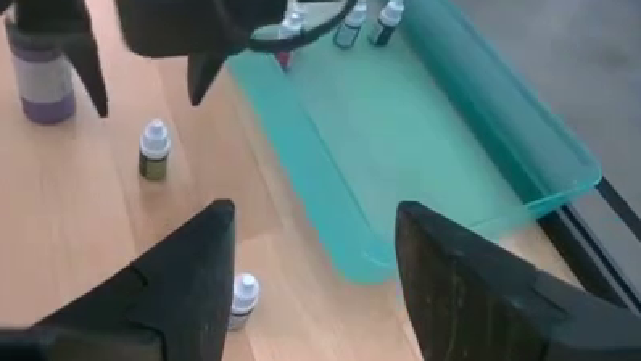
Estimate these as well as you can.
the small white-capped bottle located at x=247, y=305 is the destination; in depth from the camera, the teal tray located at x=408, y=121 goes closer
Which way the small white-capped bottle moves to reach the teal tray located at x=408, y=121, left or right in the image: right.
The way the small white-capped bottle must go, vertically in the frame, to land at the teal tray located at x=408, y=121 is up.
